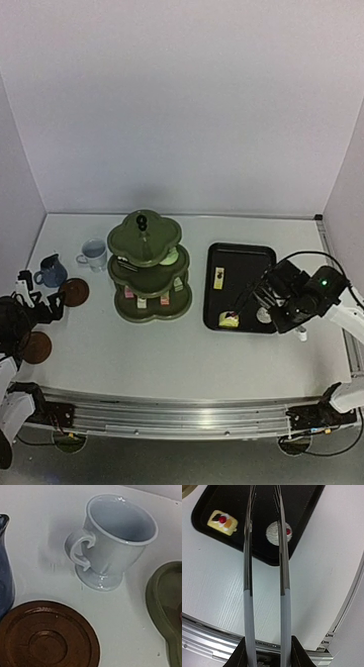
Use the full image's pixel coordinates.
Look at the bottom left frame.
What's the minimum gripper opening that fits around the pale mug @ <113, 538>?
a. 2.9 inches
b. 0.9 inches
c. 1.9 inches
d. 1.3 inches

a.

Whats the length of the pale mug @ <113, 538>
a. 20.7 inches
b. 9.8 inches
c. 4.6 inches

c.

